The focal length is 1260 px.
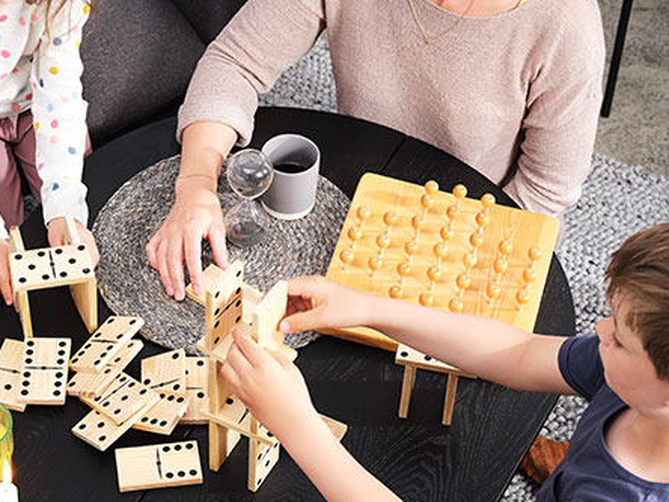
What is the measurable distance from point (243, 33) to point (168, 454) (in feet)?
2.41

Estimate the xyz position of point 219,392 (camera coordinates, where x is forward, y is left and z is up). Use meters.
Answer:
(1.41, 0.13, -0.16)

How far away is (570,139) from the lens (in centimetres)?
192

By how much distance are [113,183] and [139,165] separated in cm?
5

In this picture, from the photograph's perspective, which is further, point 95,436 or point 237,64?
point 237,64

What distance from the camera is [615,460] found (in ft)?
4.05

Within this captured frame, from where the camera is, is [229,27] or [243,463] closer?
[243,463]

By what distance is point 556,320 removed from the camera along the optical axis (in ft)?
5.57

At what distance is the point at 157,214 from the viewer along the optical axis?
1.78m

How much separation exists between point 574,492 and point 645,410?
0.41 ft

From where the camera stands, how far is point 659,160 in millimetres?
2906

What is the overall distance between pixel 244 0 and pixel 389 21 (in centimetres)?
54

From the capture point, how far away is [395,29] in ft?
6.32

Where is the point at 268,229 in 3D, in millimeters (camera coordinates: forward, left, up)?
(1765, 92, 30)

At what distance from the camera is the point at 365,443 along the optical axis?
5.07 feet

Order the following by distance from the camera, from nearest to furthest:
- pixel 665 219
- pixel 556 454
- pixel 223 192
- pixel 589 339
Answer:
1. pixel 589 339
2. pixel 223 192
3. pixel 556 454
4. pixel 665 219

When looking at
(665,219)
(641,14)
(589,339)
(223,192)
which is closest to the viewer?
(589,339)

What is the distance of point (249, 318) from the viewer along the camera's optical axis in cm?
131

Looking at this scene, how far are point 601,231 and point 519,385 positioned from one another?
4.13 ft

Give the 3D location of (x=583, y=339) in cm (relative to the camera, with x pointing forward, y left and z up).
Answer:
(143, -28, -10)

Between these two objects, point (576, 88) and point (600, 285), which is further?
point (600, 285)

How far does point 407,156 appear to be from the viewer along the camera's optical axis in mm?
1903

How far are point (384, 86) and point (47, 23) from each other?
54 cm
